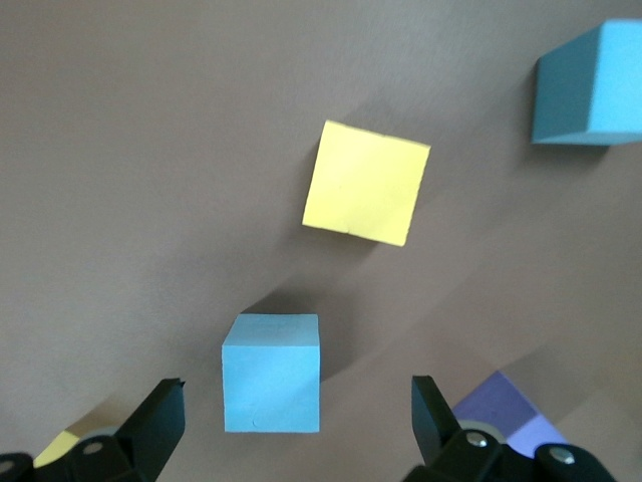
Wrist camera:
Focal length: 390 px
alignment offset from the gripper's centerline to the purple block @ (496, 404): 14 centimeters right; 7 centimeters down
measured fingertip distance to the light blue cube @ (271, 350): 8 centimeters
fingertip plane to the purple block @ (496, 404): 11 centimeters
